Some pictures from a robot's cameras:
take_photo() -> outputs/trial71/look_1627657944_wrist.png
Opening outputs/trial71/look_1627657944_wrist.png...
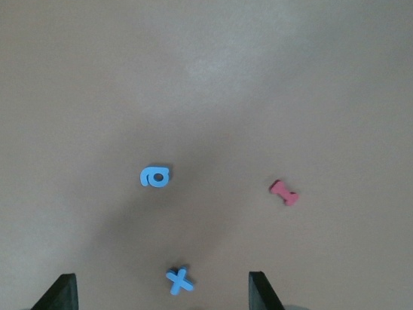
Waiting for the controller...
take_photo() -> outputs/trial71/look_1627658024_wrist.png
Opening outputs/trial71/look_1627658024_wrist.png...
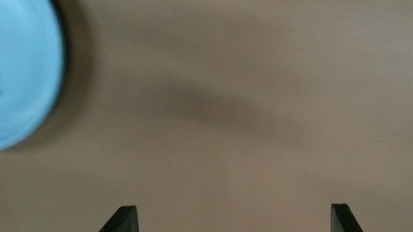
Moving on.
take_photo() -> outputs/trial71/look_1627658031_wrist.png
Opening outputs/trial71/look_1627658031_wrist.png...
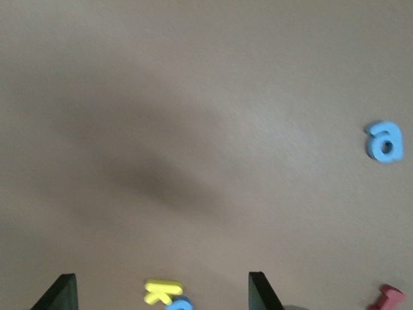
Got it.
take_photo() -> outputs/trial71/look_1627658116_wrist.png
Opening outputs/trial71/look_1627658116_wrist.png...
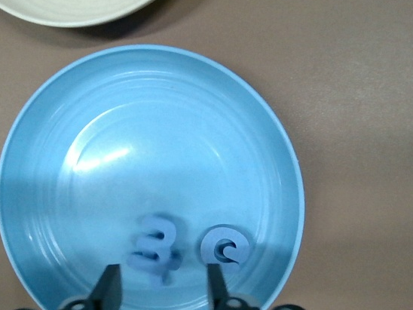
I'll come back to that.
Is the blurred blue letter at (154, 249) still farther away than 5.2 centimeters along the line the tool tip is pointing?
No
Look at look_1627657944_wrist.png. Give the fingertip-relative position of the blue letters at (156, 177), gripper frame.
1.9 centimeters left, then 3.0 centimeters up, then 18.9 centimeters forward
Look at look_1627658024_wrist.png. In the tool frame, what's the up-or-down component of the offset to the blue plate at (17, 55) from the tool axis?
7.6 centimeters up
